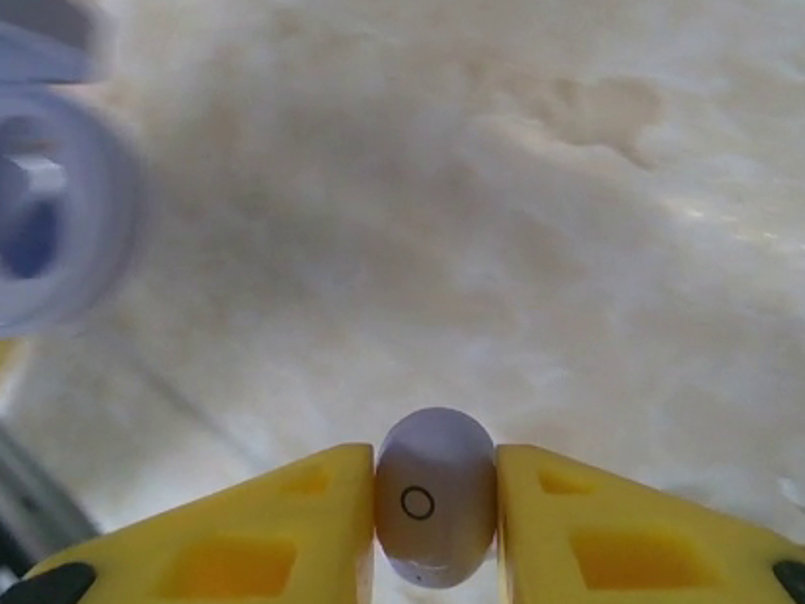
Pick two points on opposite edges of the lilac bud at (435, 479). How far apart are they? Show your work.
Physical size ≈ 2.1 cm
Edge pixels: (435, 408), (435, 587)
Size in pixels = 587 - 408 = 179 px
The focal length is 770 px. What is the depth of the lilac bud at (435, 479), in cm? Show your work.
Depth = focal length * physical size / size in pixels = 770 * 2.1 / 179 = 9.0 cm
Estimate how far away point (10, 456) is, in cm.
41.5
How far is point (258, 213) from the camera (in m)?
0.33
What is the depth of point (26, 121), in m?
0.12
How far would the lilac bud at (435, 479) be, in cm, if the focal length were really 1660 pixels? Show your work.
Depth = focal length * physical size / size in pixels = 1660 * 2.1 / 179 = 19.5 cm
